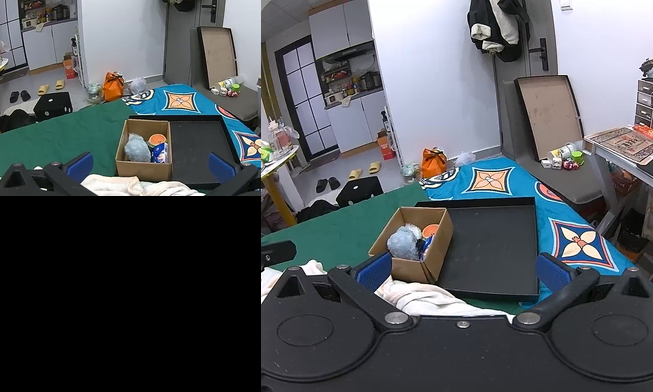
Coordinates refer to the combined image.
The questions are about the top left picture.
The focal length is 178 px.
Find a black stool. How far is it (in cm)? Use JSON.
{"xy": [54, 106], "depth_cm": 124.8}
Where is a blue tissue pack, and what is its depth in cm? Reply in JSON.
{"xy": [160, 153], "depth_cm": 53.1}
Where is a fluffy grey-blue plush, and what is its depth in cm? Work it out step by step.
Location: (137, 150)
Endpoints: (124, 147), (148, 147)
Size in pixels = 148 - 124 = 24 px
Actual size ≈ 7.4 cm
Distance from the camera = focal length × actual size / size in pixels = 178 × 7.4 / 24 = 54.9 cm
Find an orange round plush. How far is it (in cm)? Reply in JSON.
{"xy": [157, 140], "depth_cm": 58.9}
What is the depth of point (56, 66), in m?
2.498
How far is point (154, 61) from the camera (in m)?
2.021
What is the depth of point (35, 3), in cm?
207.5
